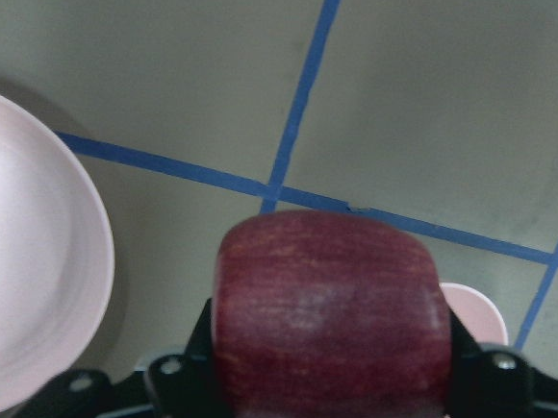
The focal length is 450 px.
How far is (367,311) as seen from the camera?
113mm

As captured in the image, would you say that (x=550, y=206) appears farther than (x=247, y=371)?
Yes

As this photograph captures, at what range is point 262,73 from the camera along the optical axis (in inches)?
10.93

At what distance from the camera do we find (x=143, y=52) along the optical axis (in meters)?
0.26

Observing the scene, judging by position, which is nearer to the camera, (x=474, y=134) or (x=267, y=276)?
(x=267, y=276)

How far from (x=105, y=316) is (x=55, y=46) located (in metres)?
0.17

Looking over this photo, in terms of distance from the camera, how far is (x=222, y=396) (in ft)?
0.36

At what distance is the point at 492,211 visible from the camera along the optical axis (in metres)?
0.34

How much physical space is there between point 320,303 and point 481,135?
0.846ft

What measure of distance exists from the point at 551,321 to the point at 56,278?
38.2 cm

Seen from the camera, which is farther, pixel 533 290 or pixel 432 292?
pixel 533 290

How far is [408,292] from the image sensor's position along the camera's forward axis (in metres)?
0.12

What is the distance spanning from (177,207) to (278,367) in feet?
0.63

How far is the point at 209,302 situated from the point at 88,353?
191 millimetres

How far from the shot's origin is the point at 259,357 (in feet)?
0.36

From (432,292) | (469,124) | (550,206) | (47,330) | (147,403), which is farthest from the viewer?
(550,206)

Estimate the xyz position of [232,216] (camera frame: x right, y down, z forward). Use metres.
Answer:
(-0.030, 0.005, 0.294)

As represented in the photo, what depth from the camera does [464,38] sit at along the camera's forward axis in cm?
30.0

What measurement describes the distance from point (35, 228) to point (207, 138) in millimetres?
113

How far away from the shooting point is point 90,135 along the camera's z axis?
266 mm

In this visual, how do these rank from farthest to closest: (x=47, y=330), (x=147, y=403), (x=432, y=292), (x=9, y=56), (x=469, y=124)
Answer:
(x=469, y=124) → (x=47, y=330) → (x=9, y=56) → (x=432, y=292) → (x=147, y=403)

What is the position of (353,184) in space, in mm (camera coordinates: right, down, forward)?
(51, -16, 307)

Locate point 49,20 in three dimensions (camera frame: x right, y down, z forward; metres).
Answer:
(-0.125, -0.103, 0.248)
